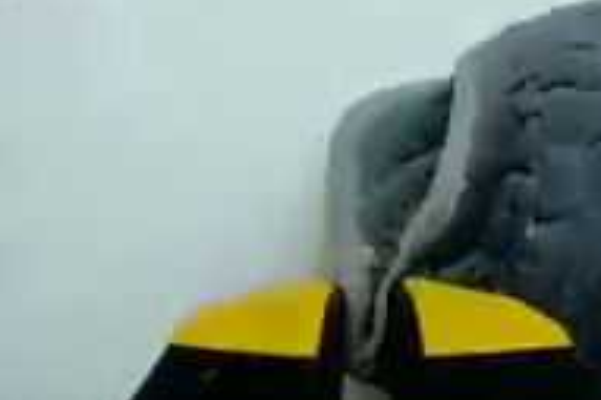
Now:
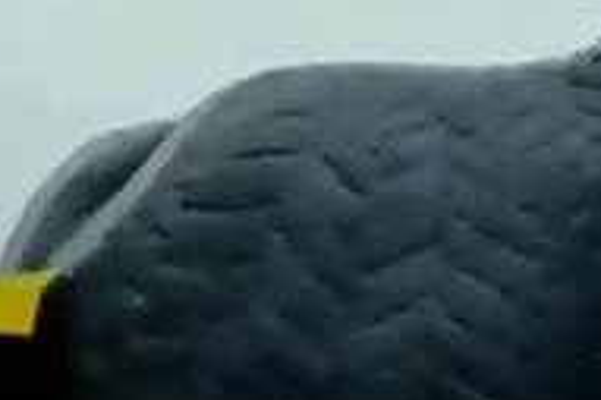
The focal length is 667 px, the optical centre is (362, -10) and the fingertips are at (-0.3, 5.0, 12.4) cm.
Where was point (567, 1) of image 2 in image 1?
out of view
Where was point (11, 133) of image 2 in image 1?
[123, 153]
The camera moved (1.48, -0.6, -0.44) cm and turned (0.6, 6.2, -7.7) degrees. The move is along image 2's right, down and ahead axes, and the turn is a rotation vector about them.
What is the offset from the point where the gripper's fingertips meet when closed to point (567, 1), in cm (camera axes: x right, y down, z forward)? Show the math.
Same point in image 1: out of view, so can't triangulate
Depth: about 35.2 cm
Right of the camera: about 11.2 cm
Down from the camera: about 0.6 cm
From the fingertips = (right, down, depth) - fingertips = (11.2, 0.6, 35.2) - (-0.3, 5.0, 12.4) = (11.5, -4.4, 22.8) cm
Between the fingers? no
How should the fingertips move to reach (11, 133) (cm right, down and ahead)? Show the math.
Same point in image 1: (123, 153)
Lens distortion: too large to triangulate
Depth: about 23.0 cm
Right of the camera: about -13.7 cm
Down from the camera: about 5.6 cm
From the fingertips = (right, down, depth) - fingertips = (-13.7, 5.6, 23.0) - (-0.3, 5.0, 12.4) = (-13.4, 0.6, 10.6) cm
Between the fingers? no
